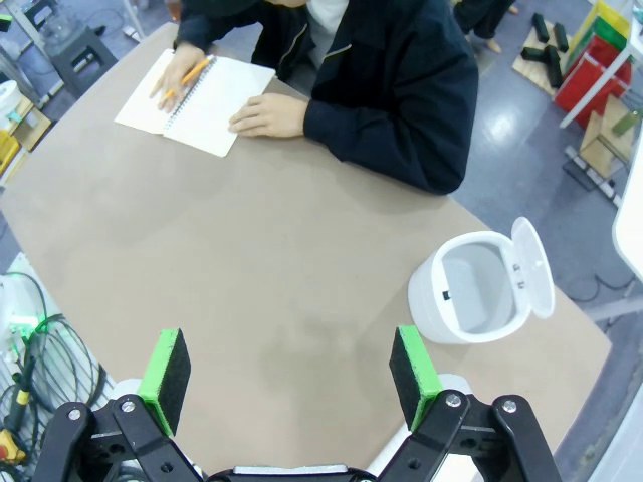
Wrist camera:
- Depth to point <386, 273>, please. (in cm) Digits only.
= 54.9
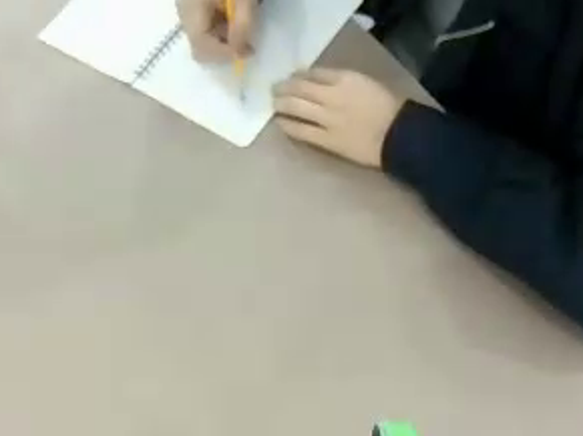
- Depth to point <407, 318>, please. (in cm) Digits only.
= 57.7
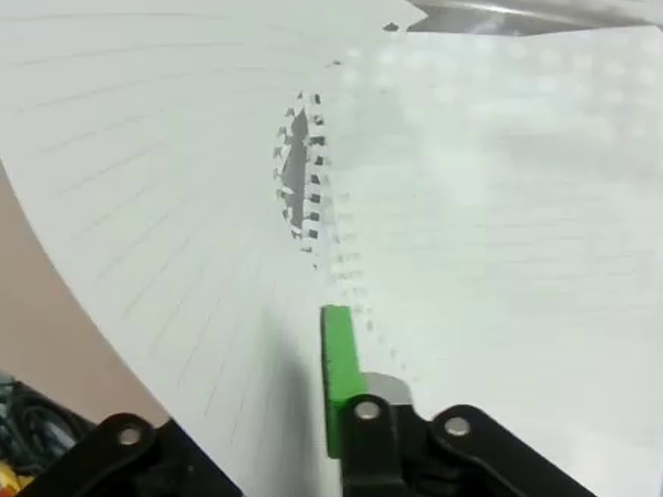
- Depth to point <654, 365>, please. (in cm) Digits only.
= 20.4
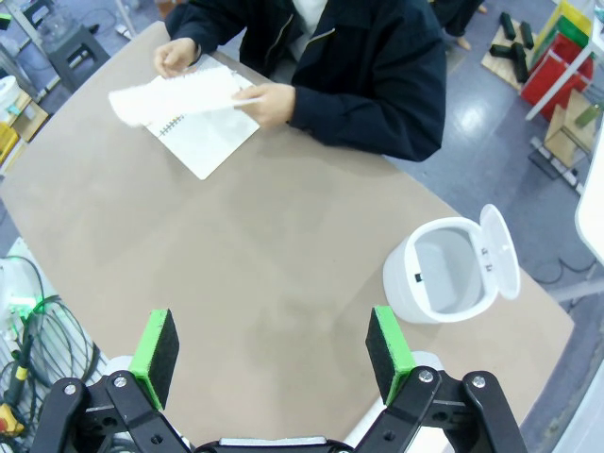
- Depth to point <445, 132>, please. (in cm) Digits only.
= 160.5
